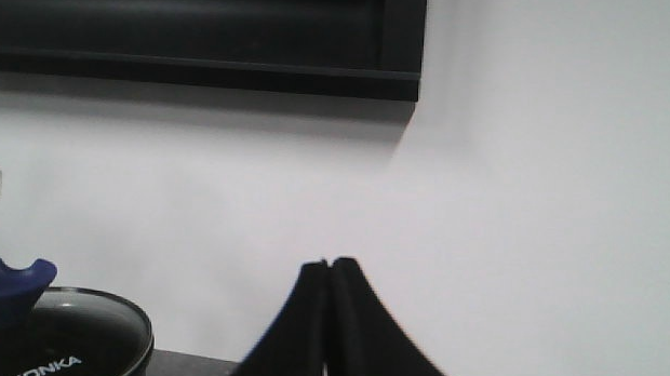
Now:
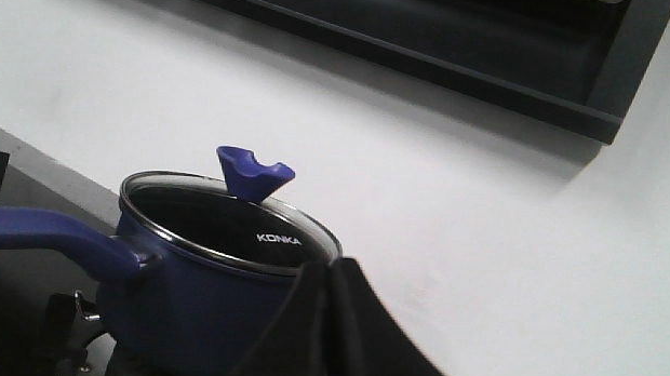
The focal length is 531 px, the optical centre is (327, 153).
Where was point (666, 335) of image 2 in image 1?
[530, 262]
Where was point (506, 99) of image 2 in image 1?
[303, 85]
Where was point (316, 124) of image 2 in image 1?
[125, 165]
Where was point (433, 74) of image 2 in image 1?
[221, 78]
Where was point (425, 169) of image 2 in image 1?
[256, 176]
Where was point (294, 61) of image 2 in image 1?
[74, 102]
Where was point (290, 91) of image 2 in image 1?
[82, 137]
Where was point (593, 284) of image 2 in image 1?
[451, 237]
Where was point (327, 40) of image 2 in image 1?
[94, 72]
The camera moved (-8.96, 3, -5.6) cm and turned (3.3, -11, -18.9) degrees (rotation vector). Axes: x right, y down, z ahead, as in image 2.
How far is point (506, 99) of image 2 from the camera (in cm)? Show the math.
Match in image 1: (303, 85)
Lens distortion: small
With the camera's turn undone = (303, 85) rotated by (-3.3, 11, 18.9) degrees = (422, 127)
Disparity in x = 422 − 506 = -84 px
Pixels from centre = 422 − 327 = 95 px
Depth = (focal length × move right − pixels from centre × move ahead) / disparity = (531 × (-8.96) − 95 × (-5.6)) / (-84) = (-4757.76 − (-532)) / (-84) = -4225.76 / (-84) = 50.3 cm
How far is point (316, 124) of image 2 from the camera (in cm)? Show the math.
Match in image 1: (125, 165)
Lens distortion: small
With the camera's turn undone = (125, 165) rotated by (-3.3, 11, 18.9) degrees = (235, 147)
Disparity in x = 235 − 316 = -81 px
Pixels from centre = 235 − 327 = -92 px
Depth = (focal length × move right − pixels from centre × move ahead) / disparity = (531 × (-8.96) − (-92) × (-5.6)) / (-81) = (-4757.76 − 515.2) / (-81) = -5272.96 / (-81) = 65.1 cm
